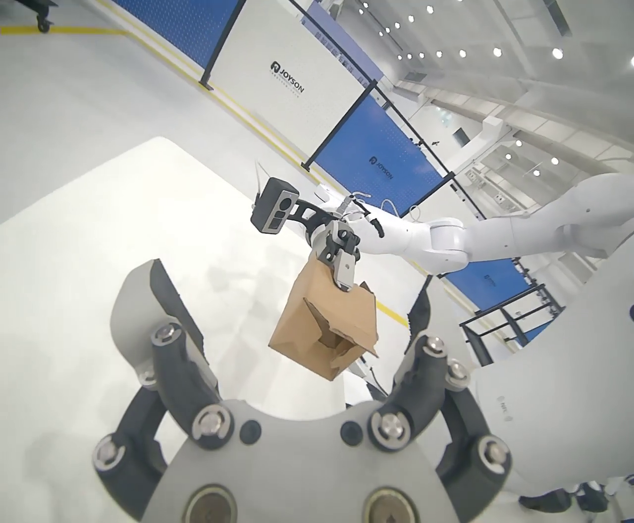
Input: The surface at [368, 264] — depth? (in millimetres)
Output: Maybe 2589 mm.
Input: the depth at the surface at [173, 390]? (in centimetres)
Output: Depth: 6.5 cm.
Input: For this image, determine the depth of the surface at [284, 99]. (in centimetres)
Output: It's about 254.2 cm away.
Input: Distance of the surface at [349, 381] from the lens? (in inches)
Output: Around 34.6 in.
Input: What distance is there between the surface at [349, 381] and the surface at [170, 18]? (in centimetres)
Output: 346.3 cm or so.
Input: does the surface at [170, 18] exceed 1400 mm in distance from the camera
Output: Yes.
